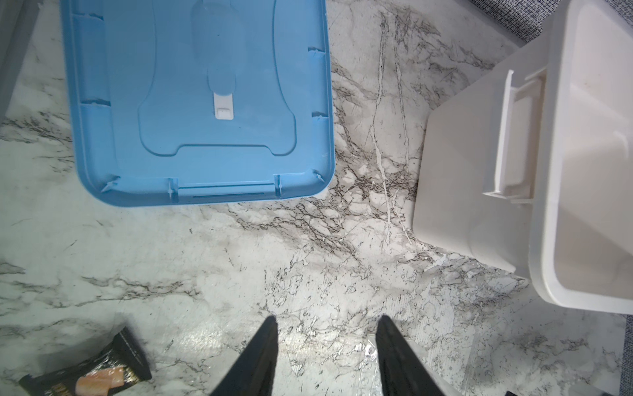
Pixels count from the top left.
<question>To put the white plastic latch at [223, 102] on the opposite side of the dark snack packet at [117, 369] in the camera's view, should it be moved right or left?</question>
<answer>Left.</answer>
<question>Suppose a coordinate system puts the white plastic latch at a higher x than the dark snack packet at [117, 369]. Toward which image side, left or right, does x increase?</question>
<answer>Right.</answer>
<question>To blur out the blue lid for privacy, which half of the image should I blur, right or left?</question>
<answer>Left.</answer>
